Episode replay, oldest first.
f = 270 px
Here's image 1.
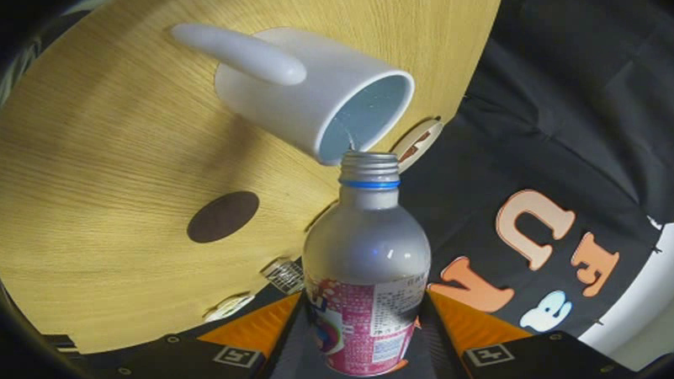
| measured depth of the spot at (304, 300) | 13 cm |
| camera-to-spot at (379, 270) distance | 10 cm |
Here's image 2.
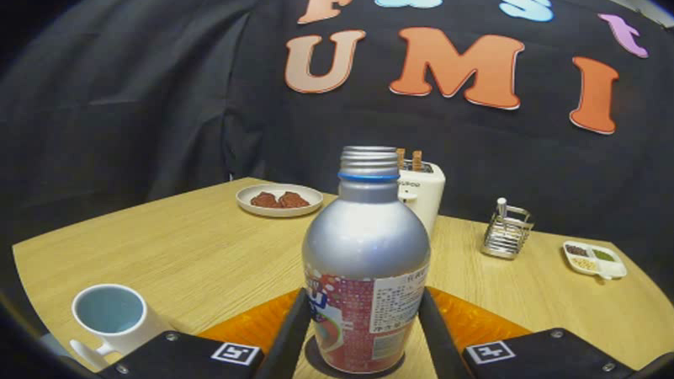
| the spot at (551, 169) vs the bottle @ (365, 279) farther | the spot at (551, 169) |
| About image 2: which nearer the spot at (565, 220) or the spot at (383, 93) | the spot at (565, 220) |
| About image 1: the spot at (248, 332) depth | 10 cm |
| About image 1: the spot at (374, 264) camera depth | 10 cm |
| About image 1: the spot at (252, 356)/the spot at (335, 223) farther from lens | the spot at (335, 223) |
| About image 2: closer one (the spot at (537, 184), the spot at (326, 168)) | the spot at (537, 184) |
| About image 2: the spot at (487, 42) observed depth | 56 cm |
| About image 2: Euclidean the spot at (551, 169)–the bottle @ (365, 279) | 70 cm |
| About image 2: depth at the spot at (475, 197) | 66 cm |
